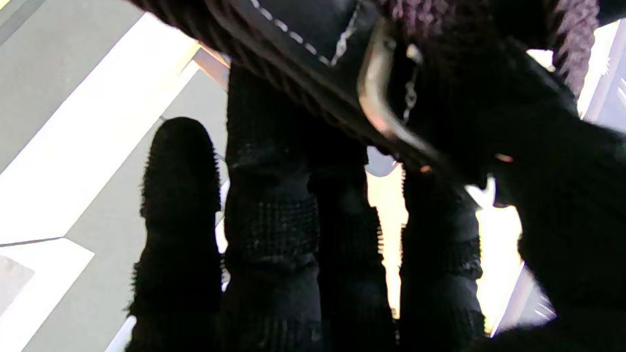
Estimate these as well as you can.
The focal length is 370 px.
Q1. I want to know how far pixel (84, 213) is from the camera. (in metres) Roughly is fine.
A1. ~0.34 m.

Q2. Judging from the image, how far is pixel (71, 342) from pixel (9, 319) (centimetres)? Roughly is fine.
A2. ~5 cm.

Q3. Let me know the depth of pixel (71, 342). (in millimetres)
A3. ~336 mm.

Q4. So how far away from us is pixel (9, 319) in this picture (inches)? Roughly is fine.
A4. ~13 in.

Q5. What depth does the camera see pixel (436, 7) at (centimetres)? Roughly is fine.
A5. ~8 cm.

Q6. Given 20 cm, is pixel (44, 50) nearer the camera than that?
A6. Nope.

